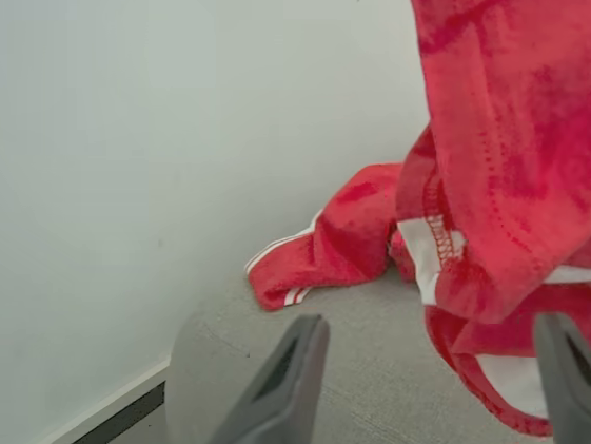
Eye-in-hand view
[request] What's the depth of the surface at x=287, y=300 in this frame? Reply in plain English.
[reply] The distance between the lens and the surface at x=287, y=300 is 19 inches.
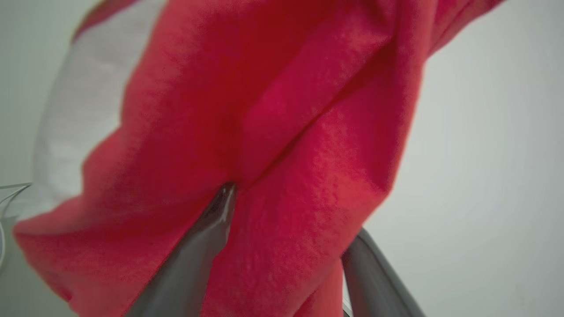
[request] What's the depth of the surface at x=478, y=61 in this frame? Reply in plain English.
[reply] The distance between the lens and the surface at x=478, y=61 is 16 inches.
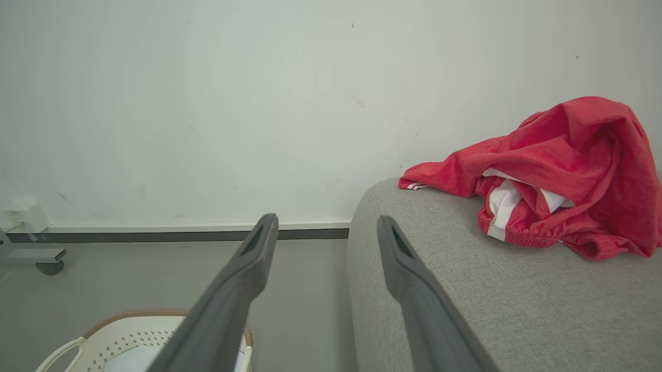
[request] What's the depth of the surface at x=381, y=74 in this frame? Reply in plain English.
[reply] The distance between the lens and the surface at x=381, y=74 is 24 inches.
